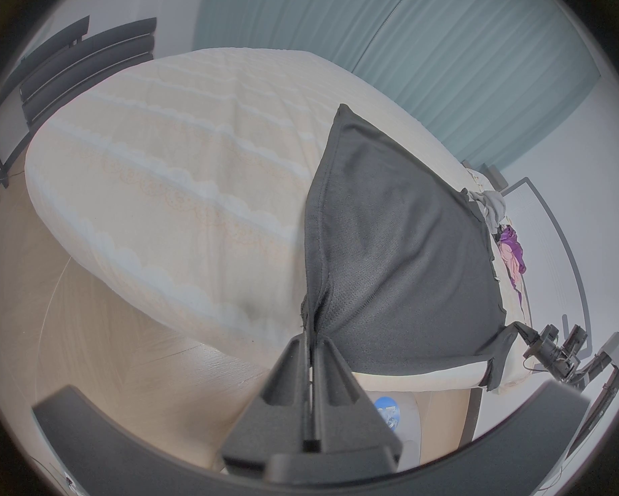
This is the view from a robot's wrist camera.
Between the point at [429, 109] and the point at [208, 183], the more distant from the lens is the point at [429, 109].
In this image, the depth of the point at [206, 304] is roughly 0.10 metres.
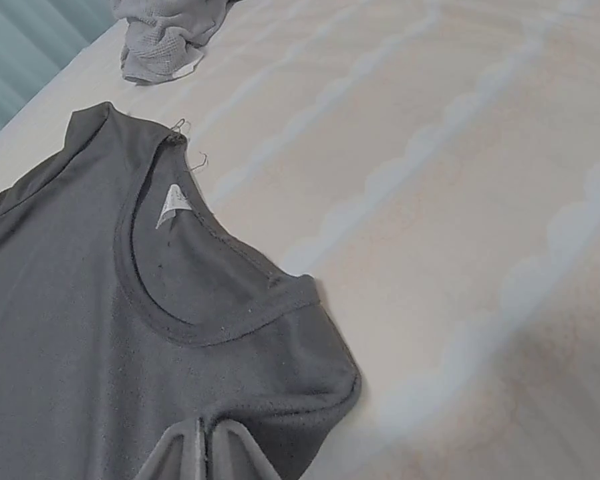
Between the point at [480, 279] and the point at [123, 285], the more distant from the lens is the point at [123, 285].
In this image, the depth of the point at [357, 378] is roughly 0.12 metres.
